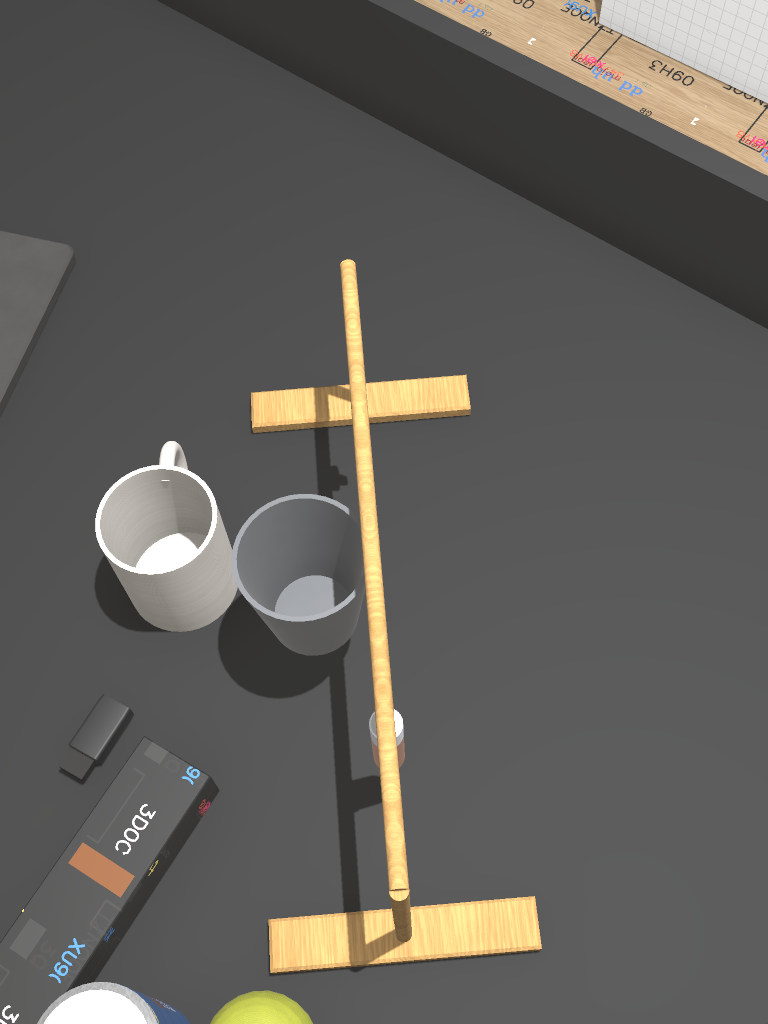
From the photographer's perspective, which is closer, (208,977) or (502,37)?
(208,977)

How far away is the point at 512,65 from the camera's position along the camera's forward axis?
0.870m

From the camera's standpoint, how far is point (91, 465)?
866 mm

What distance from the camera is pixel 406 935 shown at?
2.217ft

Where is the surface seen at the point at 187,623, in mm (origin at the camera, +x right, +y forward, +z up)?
(-131, 794, -74)

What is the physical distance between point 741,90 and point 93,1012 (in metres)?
1.718

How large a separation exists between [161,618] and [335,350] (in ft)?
0.828

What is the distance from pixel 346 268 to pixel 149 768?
329 millimetres

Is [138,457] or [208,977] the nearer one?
[208,977]

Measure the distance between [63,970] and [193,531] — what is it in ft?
0.973

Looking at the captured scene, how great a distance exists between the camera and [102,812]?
28.16 inches

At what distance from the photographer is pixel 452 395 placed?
0.870 metres

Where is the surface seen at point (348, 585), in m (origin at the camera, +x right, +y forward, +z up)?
(-0.023, 0.759, -0.047)

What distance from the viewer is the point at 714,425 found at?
866 mm

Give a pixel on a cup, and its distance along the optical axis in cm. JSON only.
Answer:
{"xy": [303, 571], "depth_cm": 76.6}

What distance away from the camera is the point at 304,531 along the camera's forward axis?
2.395ft

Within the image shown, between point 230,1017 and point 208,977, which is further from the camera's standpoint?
point 208,977

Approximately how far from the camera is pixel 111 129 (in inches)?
39.94

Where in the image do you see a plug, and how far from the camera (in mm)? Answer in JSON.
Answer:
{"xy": [96, 737], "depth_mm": 759}
